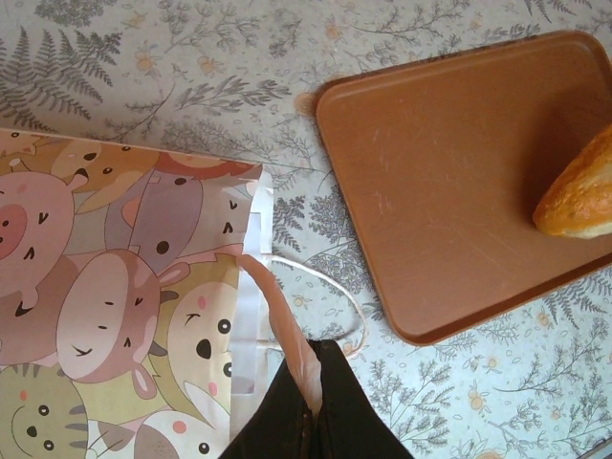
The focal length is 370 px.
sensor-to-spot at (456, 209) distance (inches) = 15
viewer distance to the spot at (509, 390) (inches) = 15
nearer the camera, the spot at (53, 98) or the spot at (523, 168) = spot at (53, 98)
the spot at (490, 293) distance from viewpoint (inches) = 15
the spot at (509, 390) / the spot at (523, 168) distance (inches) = 9
